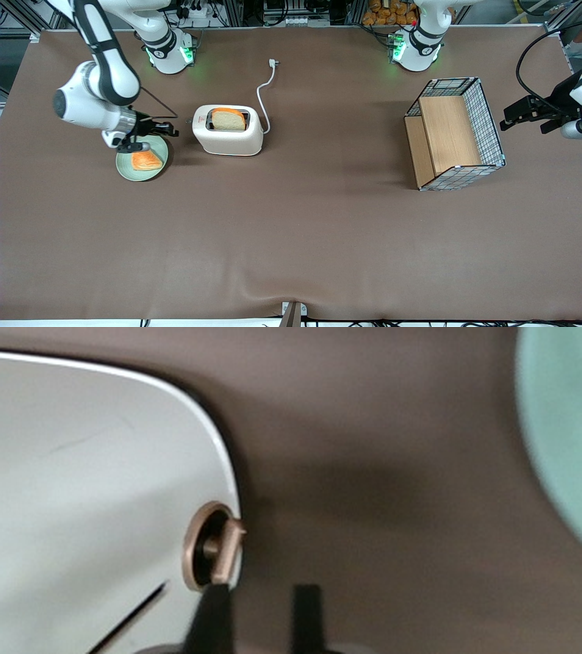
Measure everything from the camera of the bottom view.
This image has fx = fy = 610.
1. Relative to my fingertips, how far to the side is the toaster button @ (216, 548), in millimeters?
It comes to 29 mm to the left.
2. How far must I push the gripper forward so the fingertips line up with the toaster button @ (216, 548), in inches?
4.2 in or so.
